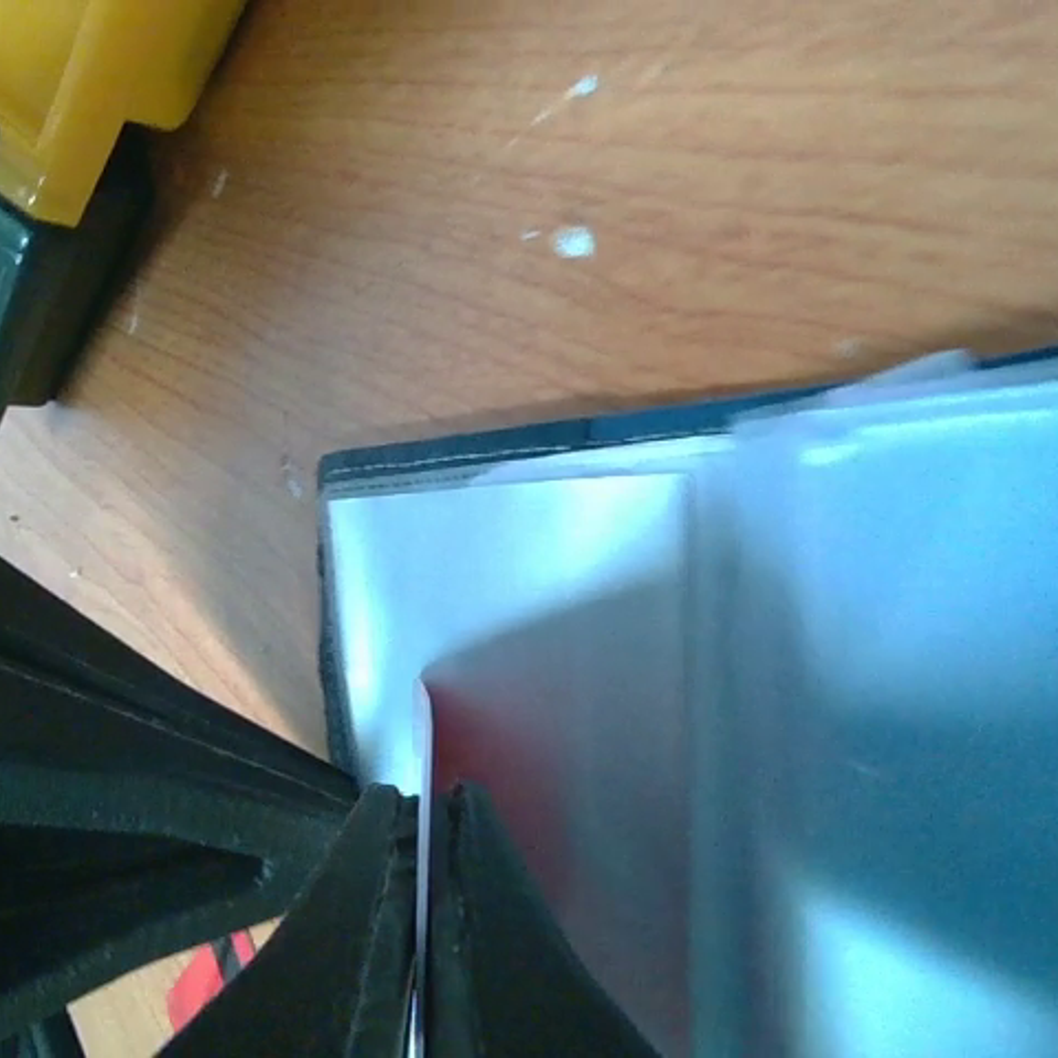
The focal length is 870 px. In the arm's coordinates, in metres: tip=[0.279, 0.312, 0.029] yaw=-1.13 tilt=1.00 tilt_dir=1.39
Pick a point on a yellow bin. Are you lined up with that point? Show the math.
Yellow bin: pixel (56, 71)
Where the gripper would land if lowered straight down: (532, 794)
Gap right in the image ≈ -0.074 m
Gap up in the image ≈ 0.112 m
Image right, in the arm's axes = (cos(yaw), sin(yaw)) = (cos(-1.13), sin(-1.13)) = (0.427, -0.904)
Image up, in the arm's axes = (-sin(yaw), cos(yaw)) = (0.904, 0.427)
Move = gap right * image right + gap up * image up = -0.074 * (0.427, -0.904) + 0.112 * (0.904, 0.427) = (0.070, 0.115) m
Target = tip + move = (0.279, 0.312) + (0.070, 0.115) = (0.349, 0.427) m
Length of the move = sqrt(0.070^2 + 0.115^2) = 0.135 m
Lined up (within 0.02 m)? 0.135 >= 0.02, so no
